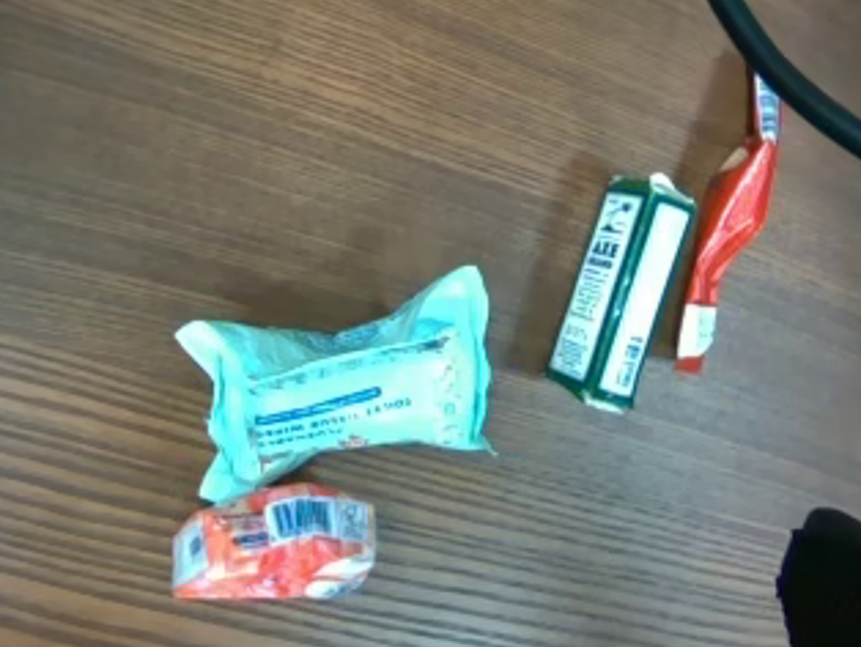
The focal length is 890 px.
I'd like to know the width of the orange packet at (275, 546).
Answer:
1.6 inches
Determine the length of the orange packet at (275, 546).
Answer:
3.0 inches
What distance is the orange packet at (275, 546) from the camera at?
Answer:
12.9 inches
Estimate how far the orange packet at (275, 546) lies from the teal packet at (385, 382) in the physical scene.
Answer:
2.9 inches
